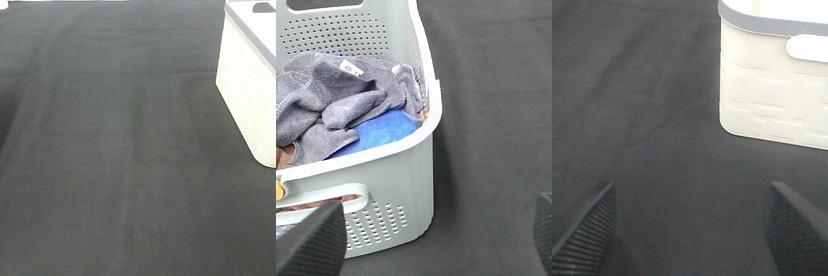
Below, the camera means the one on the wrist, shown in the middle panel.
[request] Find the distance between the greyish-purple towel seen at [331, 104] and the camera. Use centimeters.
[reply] Depth: 40.4 cm.
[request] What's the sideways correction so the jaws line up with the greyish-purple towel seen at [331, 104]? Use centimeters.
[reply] 13.2 cm to the left or so.
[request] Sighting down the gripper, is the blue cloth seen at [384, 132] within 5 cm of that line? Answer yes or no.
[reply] no
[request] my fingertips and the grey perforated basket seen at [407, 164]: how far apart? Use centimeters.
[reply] The fingertips are 12.5 cm from the grey perforated basket seen at [407, 164].
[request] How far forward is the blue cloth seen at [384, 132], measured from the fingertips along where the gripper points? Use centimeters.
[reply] 27.5 cm or so.
